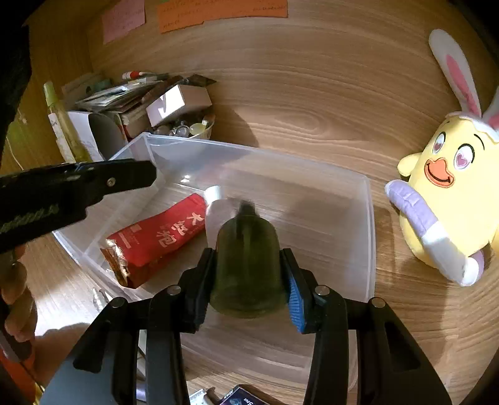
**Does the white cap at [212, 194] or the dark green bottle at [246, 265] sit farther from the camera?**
The more distant is the white cap.

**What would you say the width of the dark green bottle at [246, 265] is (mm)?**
About 35 millimeters across.

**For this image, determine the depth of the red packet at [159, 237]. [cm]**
Looks like 18 centimeters.

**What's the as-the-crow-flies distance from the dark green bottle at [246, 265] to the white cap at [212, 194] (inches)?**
Looks like 5 inches.

